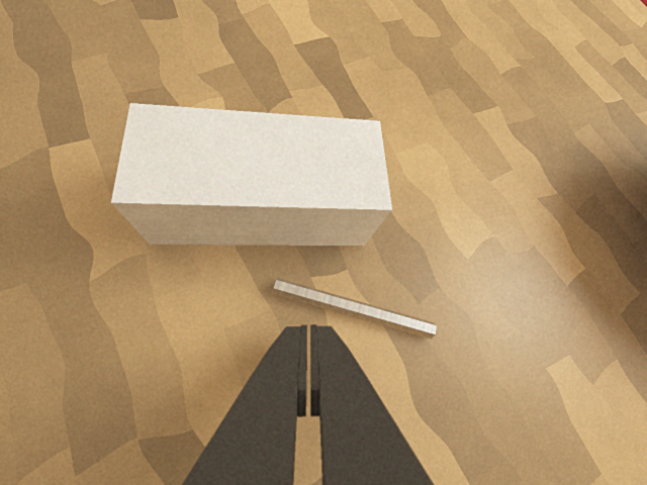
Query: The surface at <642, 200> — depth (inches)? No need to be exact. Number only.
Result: 8
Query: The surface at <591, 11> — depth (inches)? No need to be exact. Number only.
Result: 10
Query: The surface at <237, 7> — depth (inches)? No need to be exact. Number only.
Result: 8
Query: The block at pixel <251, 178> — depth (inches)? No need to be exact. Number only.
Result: 5
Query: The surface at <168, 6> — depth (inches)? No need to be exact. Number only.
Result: 8
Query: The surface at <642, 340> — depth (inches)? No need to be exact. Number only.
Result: 6
